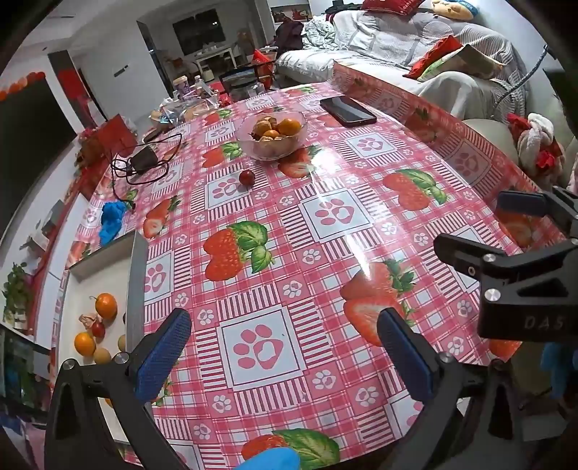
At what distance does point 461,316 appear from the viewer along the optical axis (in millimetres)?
159

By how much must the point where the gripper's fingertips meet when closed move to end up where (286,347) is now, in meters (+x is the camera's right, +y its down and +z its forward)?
(0.003, 0.056, 0.056)

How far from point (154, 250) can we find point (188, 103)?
0.868m

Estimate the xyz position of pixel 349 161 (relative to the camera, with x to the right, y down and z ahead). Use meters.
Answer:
(0.101, -0.132, 0.314)

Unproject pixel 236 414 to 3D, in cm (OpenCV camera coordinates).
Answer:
(-4.2, 15.2, 15.5)

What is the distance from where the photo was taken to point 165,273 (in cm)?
26.2

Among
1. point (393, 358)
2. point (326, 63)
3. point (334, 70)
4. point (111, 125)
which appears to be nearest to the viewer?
point (393, 358)

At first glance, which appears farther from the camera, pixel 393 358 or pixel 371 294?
pixel 371 294

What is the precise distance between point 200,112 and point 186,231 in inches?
29.21

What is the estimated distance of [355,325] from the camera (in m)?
0.184

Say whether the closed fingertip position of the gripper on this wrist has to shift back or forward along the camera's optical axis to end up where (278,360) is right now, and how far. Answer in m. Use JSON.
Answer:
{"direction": "forward", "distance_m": 0.050}

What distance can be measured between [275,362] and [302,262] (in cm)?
10.5

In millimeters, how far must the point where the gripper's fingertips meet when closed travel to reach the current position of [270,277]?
101

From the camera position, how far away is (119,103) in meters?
2.702

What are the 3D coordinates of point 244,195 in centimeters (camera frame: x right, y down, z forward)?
(-5.6, -7.5, 31.3)

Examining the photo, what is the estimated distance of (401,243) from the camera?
22.1cm

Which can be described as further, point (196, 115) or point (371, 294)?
point (196, 115)

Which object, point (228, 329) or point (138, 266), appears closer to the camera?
point (228, 329)

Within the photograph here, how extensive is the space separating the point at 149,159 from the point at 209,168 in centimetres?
21.8

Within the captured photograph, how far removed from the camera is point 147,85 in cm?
278.4

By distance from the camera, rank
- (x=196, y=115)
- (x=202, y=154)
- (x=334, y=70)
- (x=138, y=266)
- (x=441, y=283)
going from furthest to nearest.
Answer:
(x=196, y=115)
(x=334, y=70)
(x=202, y=154)
(x=138, y=266)
(x=441, y=283)

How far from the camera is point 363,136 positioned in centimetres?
34.8

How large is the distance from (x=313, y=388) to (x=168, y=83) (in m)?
5.529

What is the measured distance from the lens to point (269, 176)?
32.6cm

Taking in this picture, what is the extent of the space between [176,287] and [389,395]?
0.838 ft

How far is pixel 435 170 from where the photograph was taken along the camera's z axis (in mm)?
270

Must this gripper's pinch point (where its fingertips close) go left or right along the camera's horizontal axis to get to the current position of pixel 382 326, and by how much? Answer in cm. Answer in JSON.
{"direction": "right", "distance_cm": 5.1}
